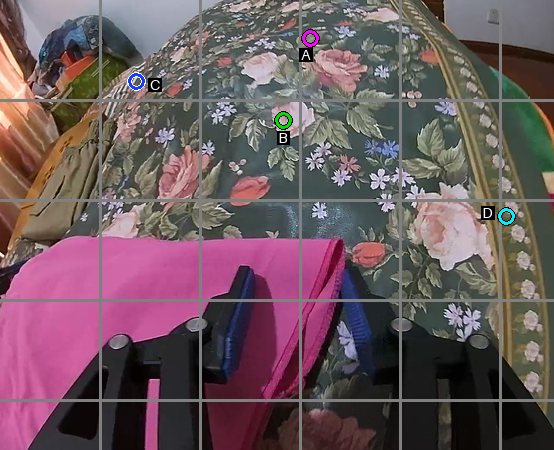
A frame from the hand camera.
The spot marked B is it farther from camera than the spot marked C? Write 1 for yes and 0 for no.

0

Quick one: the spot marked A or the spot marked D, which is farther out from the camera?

The spot marked A

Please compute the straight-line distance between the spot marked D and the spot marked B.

17.6 centimeters

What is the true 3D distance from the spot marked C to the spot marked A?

50.4 centimeters

